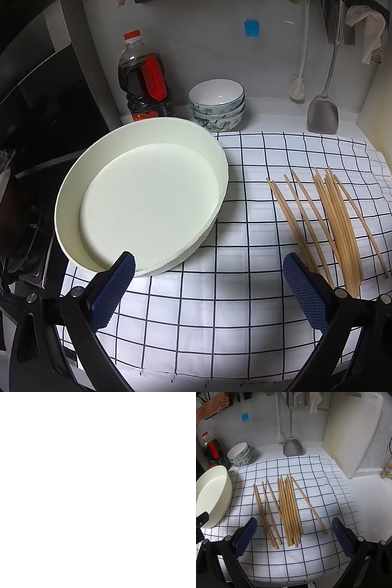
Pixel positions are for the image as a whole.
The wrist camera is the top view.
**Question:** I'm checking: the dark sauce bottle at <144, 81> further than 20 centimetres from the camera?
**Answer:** Yes.

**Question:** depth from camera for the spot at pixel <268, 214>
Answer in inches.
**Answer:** Roughly 11.0 inches.

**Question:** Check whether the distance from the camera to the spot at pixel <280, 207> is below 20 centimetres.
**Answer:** No.

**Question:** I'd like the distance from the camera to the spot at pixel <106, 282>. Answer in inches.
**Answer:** Roughly 3.0 inches.

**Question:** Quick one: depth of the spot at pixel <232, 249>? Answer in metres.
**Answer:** Roughly 0.256 metres.

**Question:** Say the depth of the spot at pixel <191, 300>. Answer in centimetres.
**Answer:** Roughly 22.2 centimetres.

